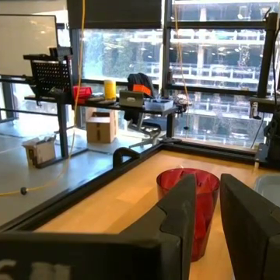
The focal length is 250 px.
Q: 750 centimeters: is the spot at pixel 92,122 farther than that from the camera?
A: No
